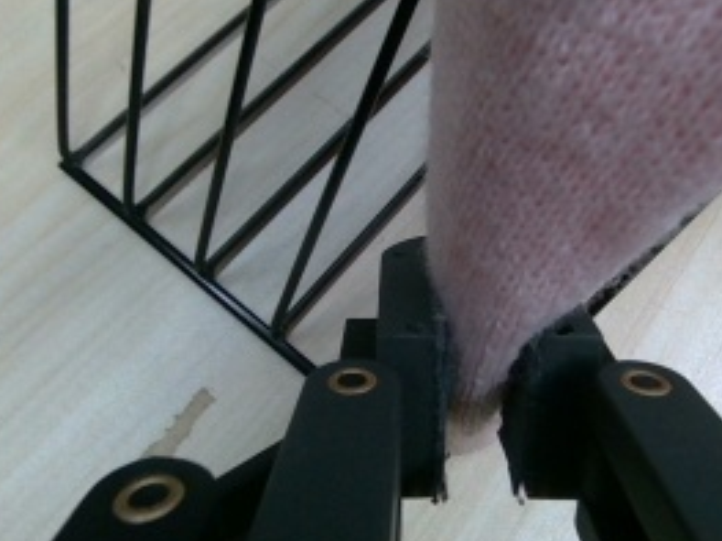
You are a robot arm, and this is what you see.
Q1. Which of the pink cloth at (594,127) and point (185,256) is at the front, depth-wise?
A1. The pink cloth at (594,127).

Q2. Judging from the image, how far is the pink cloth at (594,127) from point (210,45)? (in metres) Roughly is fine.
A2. Roughly 0.20 m.

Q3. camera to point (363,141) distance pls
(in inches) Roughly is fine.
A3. Roughly 9 in.

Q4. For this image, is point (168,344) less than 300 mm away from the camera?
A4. Yes.

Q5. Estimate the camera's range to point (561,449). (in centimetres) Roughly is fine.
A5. Roughly 8 cm.

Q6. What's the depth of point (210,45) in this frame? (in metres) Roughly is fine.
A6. Roughly 0.23 m.

